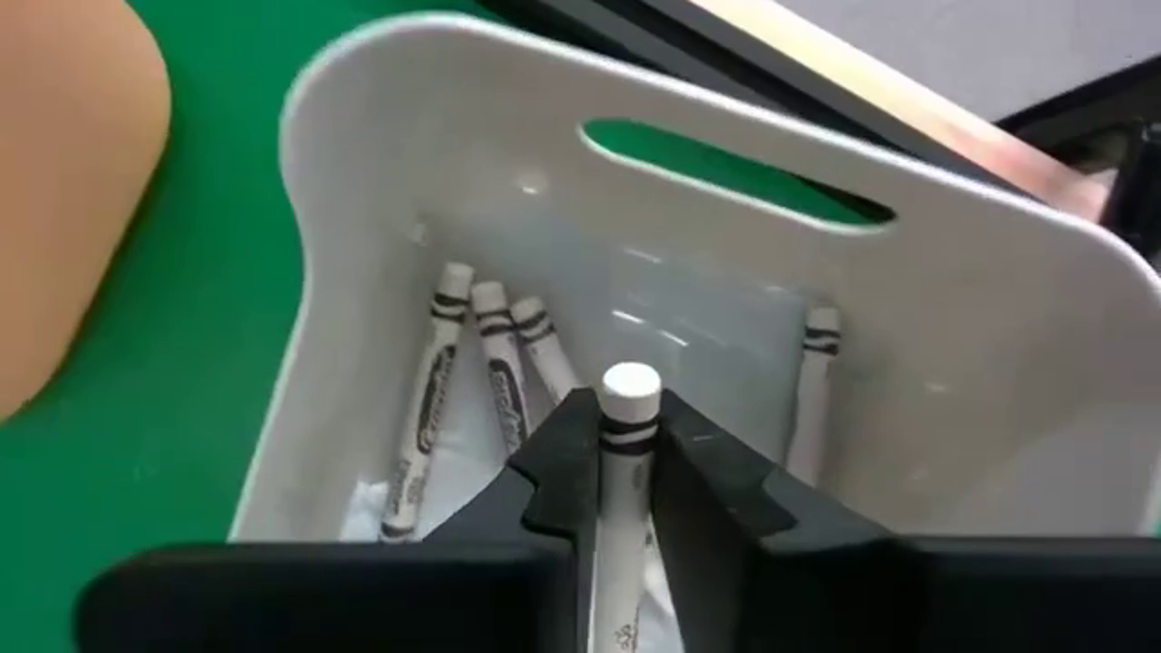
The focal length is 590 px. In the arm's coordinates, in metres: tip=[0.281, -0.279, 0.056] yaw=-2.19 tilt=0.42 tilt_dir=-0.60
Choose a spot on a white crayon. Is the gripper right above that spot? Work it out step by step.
White crayon: pixel (623, 452)
Where the gripper would land: (617, 400)
Offset right in the image ≈ -0.002 m
Offset up in the image ≈ -0.004 m
Image right, in the arm's axes = (cos(yaw), sin(yaw)) = (cos(-2.19), sin(-2.19)) = (-0.580, -0.814)
Image up, in the arm's axes = (-sin(yaw), cos(yaw)) = (0.814, -0.580)
Move = offset right × image right + offset up × image up = -0.002 × (-0.580, -0.814) + (-0.004) × (0.814, -0.580) = (-0.002, 0.004) m
New position = tip + move = (0.281, -0.279) + (-0.002, 0.004) = (0.279, -0.275) m
Distance to move = √((-0.002)² + 0.004²) = 0.004 m
Lined up (within 0.02 m)? 0.004 < 0.02, so yes
